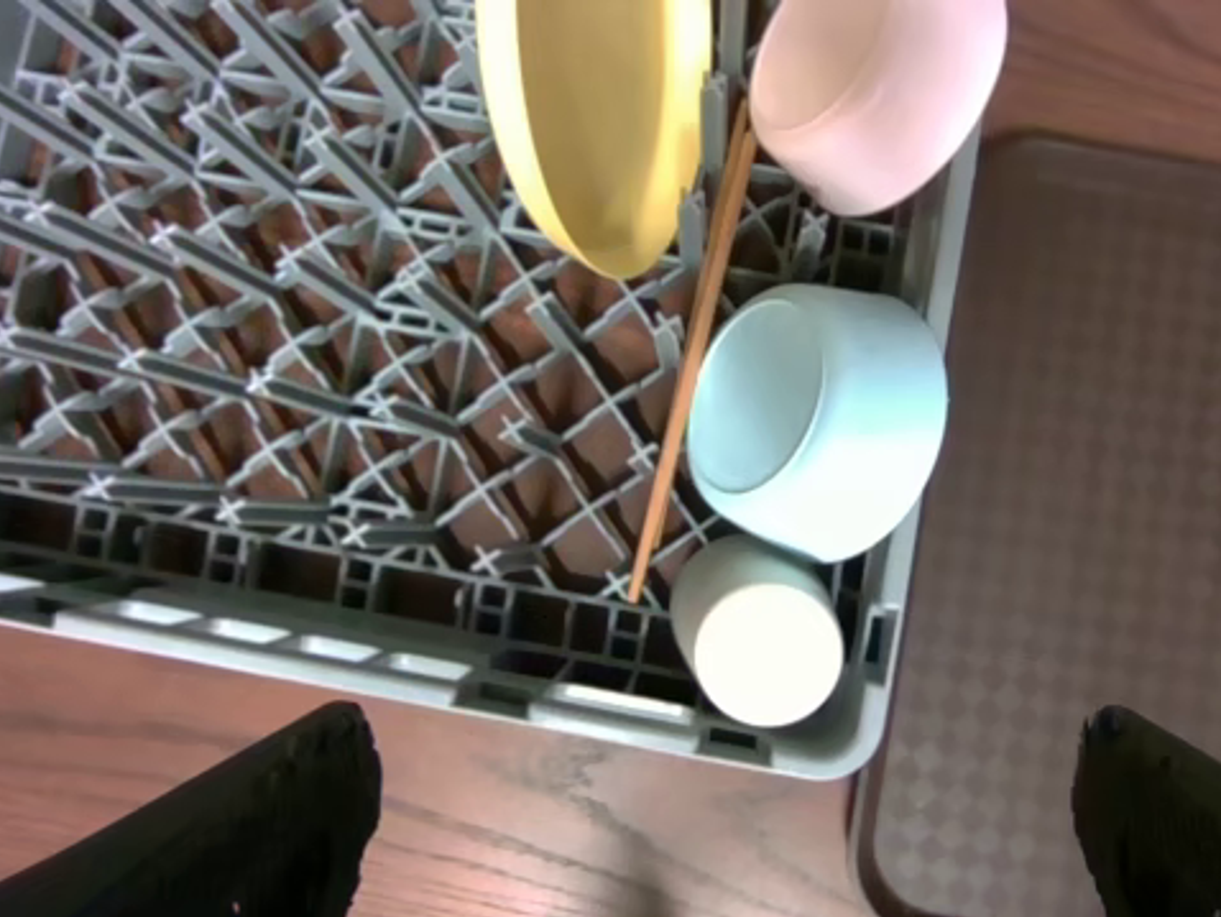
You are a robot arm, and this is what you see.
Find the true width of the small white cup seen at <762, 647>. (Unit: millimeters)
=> 60 mm
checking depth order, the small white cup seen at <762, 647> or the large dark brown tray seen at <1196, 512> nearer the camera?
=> The small white cup
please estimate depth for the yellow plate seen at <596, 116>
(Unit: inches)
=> 13.9 in
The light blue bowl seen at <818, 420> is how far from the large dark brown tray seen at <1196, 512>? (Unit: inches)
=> 9.7 in
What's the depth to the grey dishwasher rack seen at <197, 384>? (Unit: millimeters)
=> 408 mm
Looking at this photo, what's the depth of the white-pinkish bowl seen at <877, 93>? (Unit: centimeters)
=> 32.5 cm
